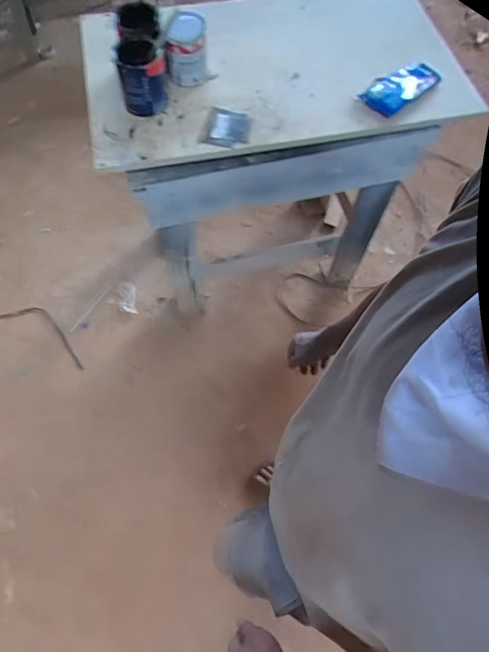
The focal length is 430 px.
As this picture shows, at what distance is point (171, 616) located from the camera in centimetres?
124.7

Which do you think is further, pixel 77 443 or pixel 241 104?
pixel 77 443

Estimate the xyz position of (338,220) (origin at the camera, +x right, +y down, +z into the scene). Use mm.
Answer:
(397, -447, 1804)

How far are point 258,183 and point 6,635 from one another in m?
1.44

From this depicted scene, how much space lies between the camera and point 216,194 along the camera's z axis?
3.452ft

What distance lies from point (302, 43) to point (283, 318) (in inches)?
35.37

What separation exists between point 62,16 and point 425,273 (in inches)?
109.14

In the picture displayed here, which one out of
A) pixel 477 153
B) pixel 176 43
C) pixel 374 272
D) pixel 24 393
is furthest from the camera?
pixel 477 153

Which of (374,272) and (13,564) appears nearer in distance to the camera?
(13,564)

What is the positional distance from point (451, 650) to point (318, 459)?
235 mm

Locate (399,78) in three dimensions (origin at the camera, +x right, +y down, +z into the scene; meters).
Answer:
(0.383, -0.613, 1.055)

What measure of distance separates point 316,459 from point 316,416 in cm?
6.1

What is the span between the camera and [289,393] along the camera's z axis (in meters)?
1.52

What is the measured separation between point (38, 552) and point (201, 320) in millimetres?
919

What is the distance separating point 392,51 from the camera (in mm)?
1170

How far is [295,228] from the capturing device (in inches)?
71.02

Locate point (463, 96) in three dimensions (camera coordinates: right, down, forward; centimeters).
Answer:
(53.1, -55.7, 103.3)

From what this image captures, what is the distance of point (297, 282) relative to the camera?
1.70m

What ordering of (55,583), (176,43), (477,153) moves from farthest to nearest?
(477,153)
(55,583)
(176,43)

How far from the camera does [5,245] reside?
5.523 ft

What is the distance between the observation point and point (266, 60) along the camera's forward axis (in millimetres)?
1163

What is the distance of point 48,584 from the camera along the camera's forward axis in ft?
4.18

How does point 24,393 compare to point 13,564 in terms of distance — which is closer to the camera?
point 13,564
